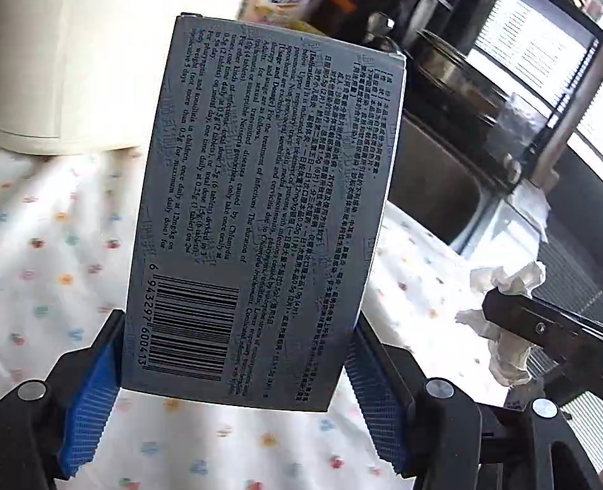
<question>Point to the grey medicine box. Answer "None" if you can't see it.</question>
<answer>[266, 203]</answer>
